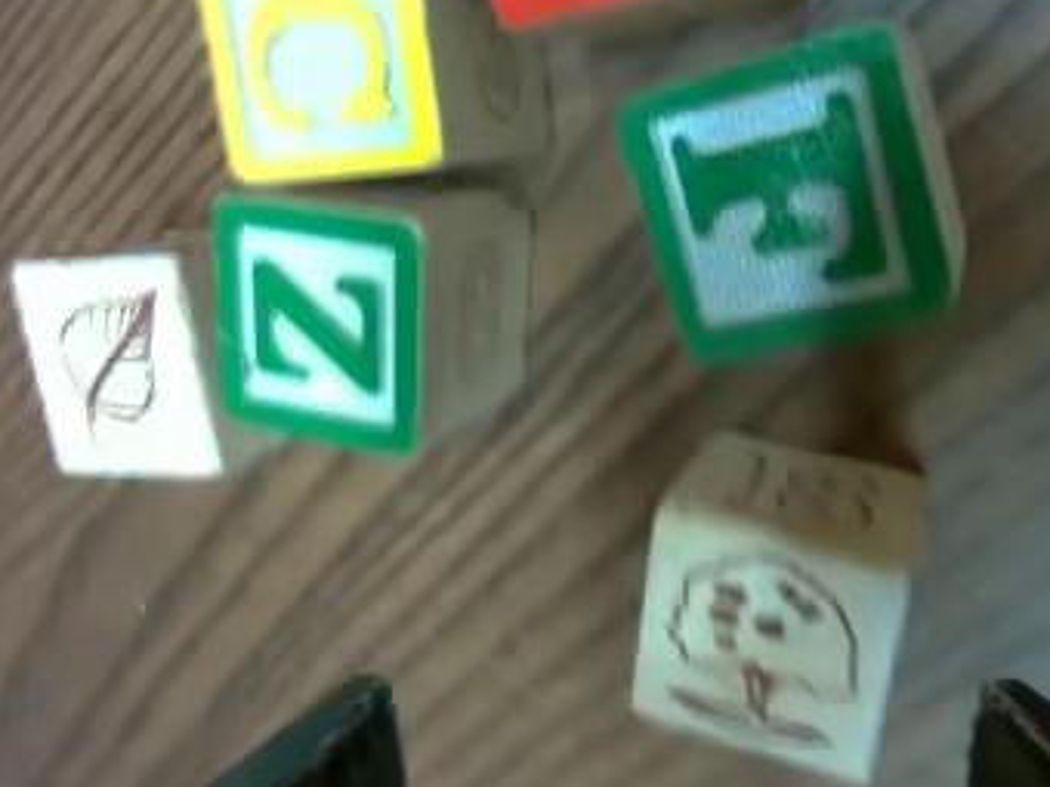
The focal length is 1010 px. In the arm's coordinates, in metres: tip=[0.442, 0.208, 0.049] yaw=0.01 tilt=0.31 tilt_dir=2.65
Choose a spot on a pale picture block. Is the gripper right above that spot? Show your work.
Pale picture block: pixel (764, 624)
Spot straight below the gripper: (735, 608)
Offset right in the picture ≈ 0.003 m
Offset up in the picture ≈ -0.002 m
Picture right, in the arm's axes = (cos(yaw), sin(yaw)) = (cos(0.01), sin(0.01)) = (1.000, 0.010)
Picture up, in the arm's axes = (-sin(yaw), cos(yaw)) = (-0.010, 1.000)
Move = offset right · picture right + offset up · picture up = 0.003 · (1.000, 0.010) + (-0.002) · (-0.010, 1.000) = (0.003, -0.002) m
Goal = tip + move = (0.442, 0.208) + (0.003, -0.002) = (0.445, 0.206) m
Distance to move = √(0.003² + (-0.002)²) = 0.004 m
Lined up (within 0.02 m)? 0.004 < 0.02, so yes
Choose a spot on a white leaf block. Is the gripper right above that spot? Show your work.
White leaf block: pixel (118, 368)
Spot straight below the gripper: (735, 608)
Offset right in the picture ≈ -0.088 m
Offset up in the picture ≈ 0.021 m
Picture right, in the arm's axes = (cos(yaw), sin(yaw)) = (cos(0.01), sin(0.01)) = (1.000, 0.010)
Picture up, in the arm's axes = (-sin(yaw), cos(yaw)) = (-0.010, 1.000)
Move = offset right · picture right + offset up · picture up = -0.088 · (1.000, 0.010) + 0.021 · (-0.010, 1.000) = (-0.088, 0.020) m
Goal = tip + move = (0.442, 0.208) + (-0.088, 0.020) = (0.354, 0.228) m
Distance to move = √((-0.088)² + 0.020²) = 0.090 m
Lined up (within 0.02 m)? 0.090 ≥ 0.02, so no
